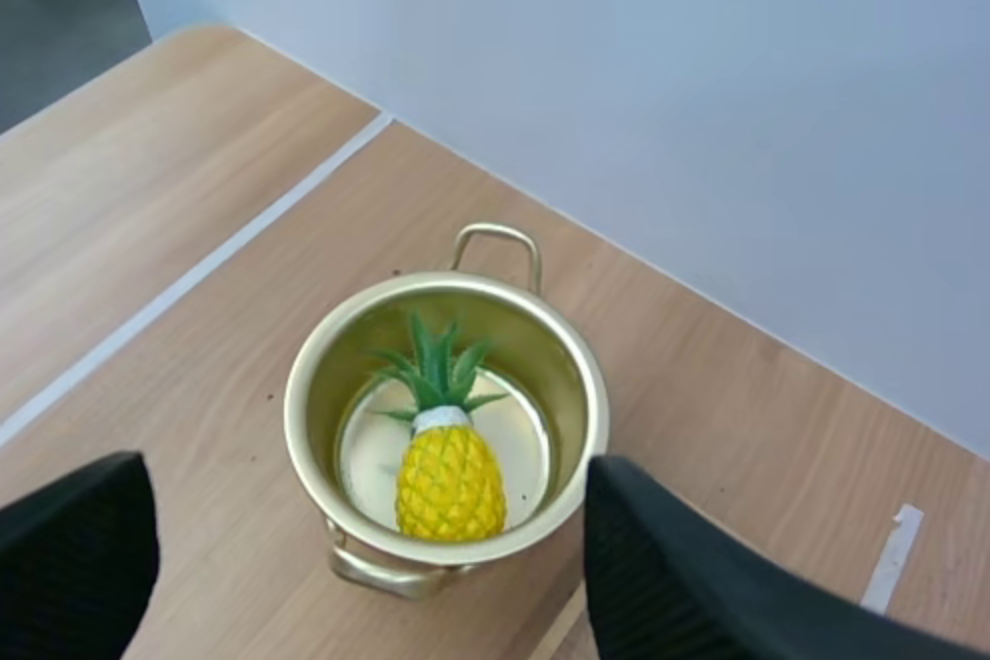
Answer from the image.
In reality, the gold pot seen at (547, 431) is 163 millimeters wide.
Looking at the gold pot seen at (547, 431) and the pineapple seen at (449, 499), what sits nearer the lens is the pineapple.
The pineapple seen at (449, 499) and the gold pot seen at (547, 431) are 94 millimeters apart.
